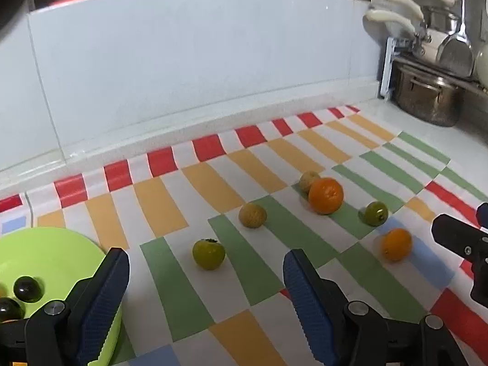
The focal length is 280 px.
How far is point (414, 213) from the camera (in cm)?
28.0
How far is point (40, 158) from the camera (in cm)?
33.4
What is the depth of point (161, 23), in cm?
32.2
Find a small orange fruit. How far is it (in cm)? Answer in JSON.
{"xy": [324, 193], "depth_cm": 28.2}
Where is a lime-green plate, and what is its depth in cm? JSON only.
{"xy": [58, 257], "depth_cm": 25.1}
